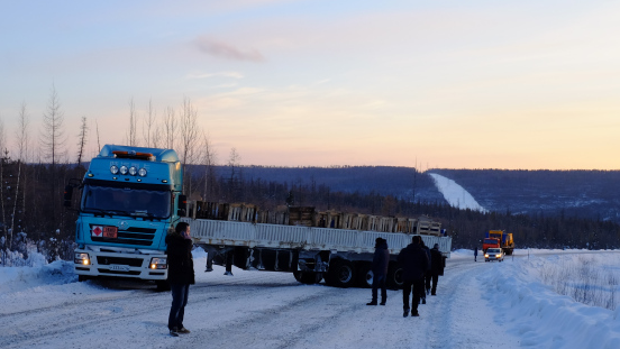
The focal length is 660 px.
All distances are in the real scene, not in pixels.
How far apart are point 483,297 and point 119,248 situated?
12.7m

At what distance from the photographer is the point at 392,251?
2674 cm

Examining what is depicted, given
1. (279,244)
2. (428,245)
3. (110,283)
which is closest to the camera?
(110,283)

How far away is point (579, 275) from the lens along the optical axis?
53.8m

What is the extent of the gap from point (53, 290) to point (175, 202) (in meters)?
4.18

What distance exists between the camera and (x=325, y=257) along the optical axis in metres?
25.2

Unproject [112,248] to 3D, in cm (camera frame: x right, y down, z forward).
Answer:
(-548, 206, 1800)

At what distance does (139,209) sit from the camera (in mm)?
18456

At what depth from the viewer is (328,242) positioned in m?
24.8

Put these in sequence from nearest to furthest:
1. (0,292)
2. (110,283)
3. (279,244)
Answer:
(0,292)
(110,283)
(279,244)

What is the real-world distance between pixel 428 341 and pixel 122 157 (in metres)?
11.3

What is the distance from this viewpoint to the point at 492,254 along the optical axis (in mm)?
68716

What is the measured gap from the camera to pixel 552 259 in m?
78.6

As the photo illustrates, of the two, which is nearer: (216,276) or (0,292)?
(0,292)

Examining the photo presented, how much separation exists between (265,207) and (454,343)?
13.8 meters

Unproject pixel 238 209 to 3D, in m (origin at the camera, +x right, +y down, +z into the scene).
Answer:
(-2.52, 1.23, 23.13)

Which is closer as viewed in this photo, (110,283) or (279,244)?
(110,283)

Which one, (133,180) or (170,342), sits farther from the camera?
(133,180)

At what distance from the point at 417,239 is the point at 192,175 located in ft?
116

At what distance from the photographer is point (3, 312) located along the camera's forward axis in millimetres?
12659

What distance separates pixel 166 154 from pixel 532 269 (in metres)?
38.2

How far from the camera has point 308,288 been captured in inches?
920

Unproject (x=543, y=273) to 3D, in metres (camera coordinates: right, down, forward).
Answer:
(15.93, 6.80, 45.82)
